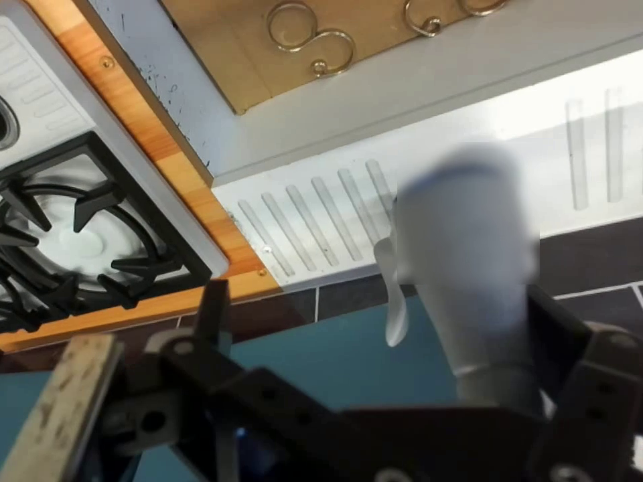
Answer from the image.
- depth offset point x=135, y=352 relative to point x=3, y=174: 9.3 centimetres
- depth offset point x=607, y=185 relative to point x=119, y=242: -6.7 centimetres
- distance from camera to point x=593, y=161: 30.1 centimetres
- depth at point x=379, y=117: 31.3 centimetres
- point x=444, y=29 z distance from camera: 34.1 centimetres
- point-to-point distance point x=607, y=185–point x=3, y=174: 40.5 centimetres
